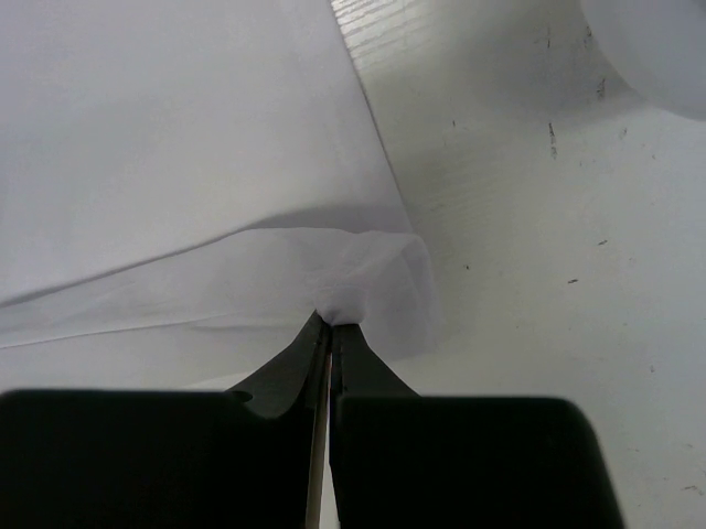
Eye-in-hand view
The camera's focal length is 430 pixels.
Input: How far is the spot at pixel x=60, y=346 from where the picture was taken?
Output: Depth: 0.227 metres.
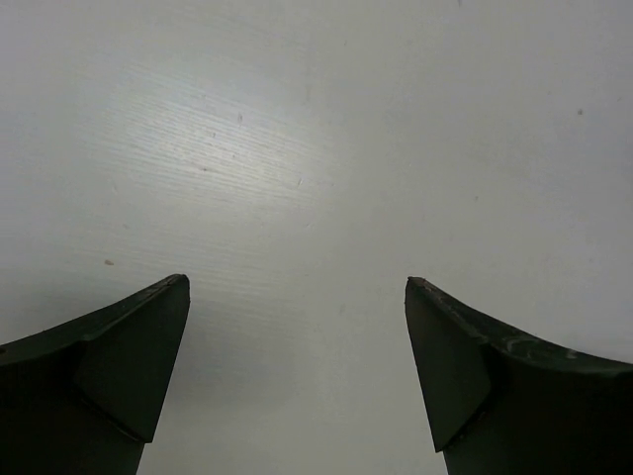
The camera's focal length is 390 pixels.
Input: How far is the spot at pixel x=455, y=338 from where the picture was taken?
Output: Depth: 0.097 metres.
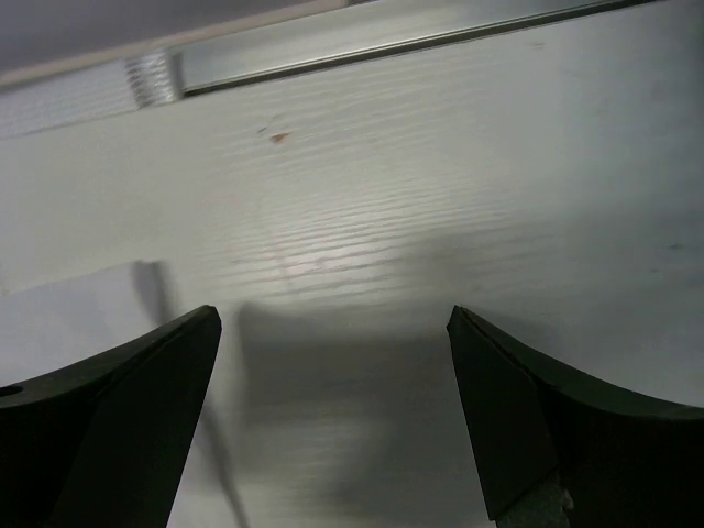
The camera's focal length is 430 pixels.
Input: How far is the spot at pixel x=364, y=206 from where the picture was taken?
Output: Depth: 0.155 metres.
